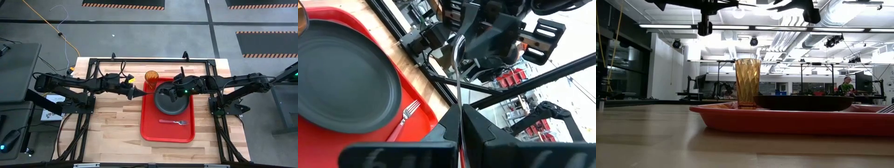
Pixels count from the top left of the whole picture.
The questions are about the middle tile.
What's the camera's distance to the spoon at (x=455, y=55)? Close to 6.4 in.
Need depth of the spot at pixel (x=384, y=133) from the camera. About 13.9 in.
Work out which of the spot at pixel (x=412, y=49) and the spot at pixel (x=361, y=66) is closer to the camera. The spot at pixel (x=361, y=66) is closest.
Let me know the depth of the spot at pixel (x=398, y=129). Somewhere near 15.2 in.
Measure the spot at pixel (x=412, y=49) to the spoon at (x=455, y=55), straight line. That's roughly 18.0 in.
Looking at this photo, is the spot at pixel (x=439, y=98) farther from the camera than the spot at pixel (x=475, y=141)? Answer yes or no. yes
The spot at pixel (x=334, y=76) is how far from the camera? It's roughly 12.1 in from the lens.
